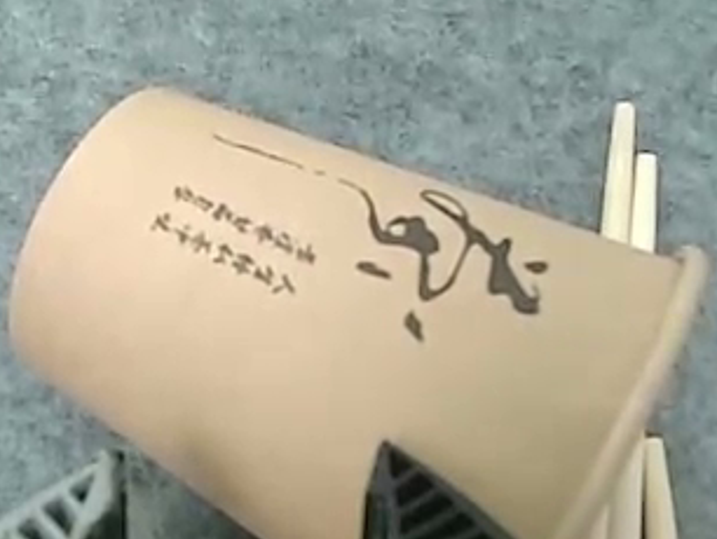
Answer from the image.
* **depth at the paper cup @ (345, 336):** 139 millimetres
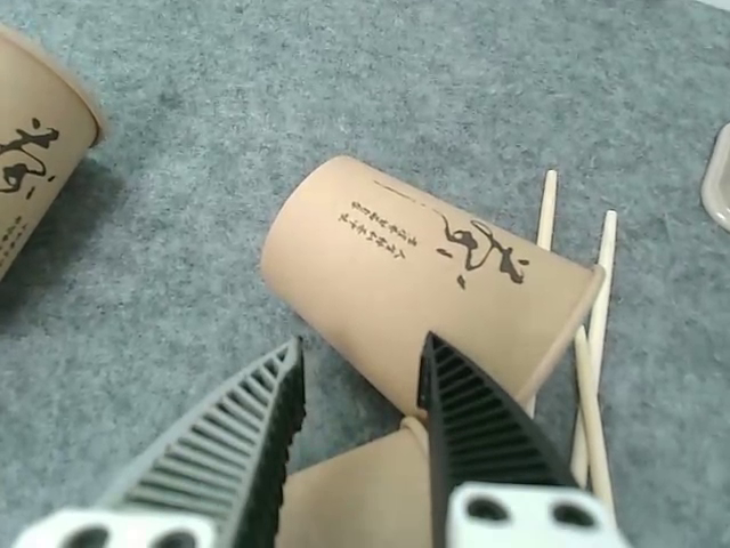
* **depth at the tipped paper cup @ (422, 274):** 140 millimetres
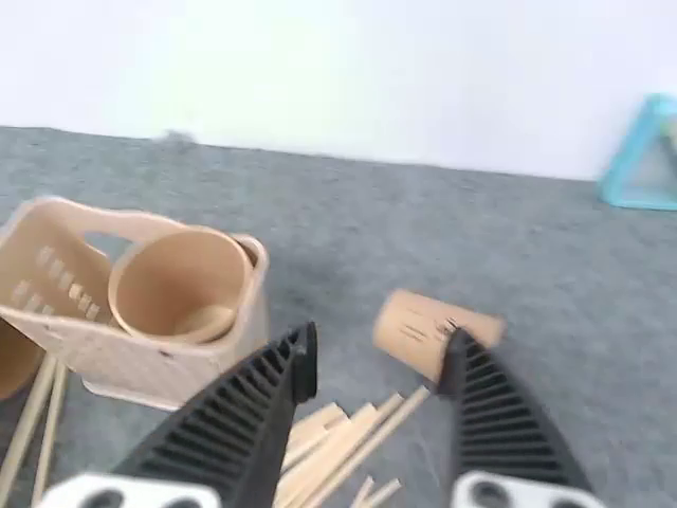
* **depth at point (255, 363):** 113 millimetres
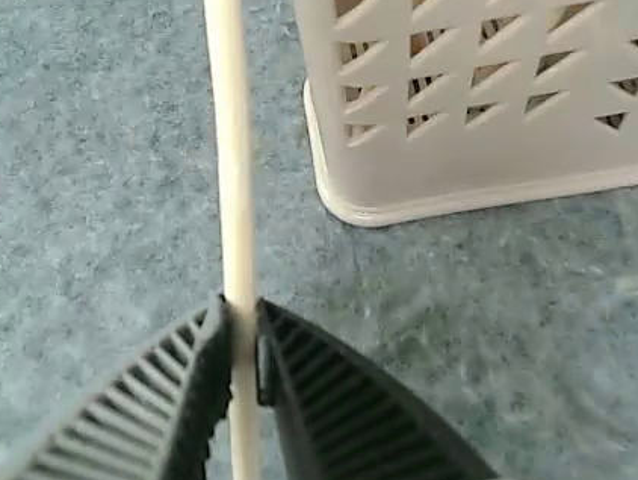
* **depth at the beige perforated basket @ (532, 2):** 150 millimetres
